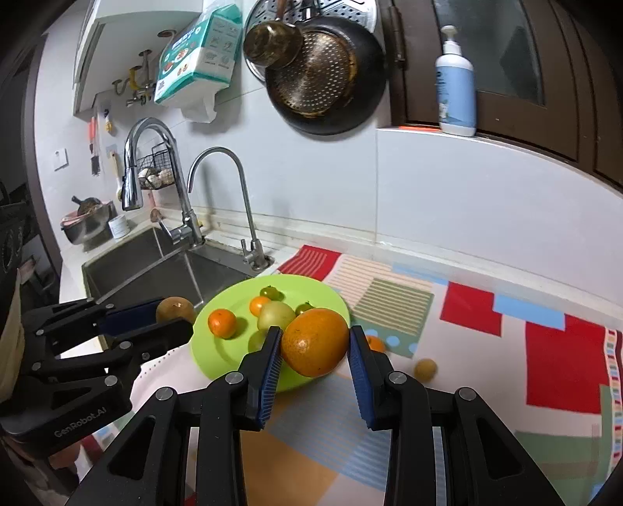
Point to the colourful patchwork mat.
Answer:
(545, 350)

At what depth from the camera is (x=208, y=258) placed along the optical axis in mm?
568

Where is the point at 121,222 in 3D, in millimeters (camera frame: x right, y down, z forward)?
(-829, -192, 765)

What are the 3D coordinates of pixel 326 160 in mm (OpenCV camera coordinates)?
(21, -194, 402)

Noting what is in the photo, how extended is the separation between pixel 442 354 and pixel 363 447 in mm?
154

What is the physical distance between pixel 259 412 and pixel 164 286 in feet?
1.865

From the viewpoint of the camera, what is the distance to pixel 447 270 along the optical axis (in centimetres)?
36.0

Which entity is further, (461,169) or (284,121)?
(284,121)

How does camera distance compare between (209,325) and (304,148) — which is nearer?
(209,325)

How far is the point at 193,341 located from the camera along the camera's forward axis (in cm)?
28.3

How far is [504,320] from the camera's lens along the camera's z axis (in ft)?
0.915

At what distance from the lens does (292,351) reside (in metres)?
0.104

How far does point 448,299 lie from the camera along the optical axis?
0.334 m

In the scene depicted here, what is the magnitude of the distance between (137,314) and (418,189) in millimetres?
388

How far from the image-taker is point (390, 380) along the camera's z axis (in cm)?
7.6

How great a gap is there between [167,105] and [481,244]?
2.486 ft

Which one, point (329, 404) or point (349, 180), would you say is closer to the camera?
point (329, 404)

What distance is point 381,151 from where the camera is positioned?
0.342 metres
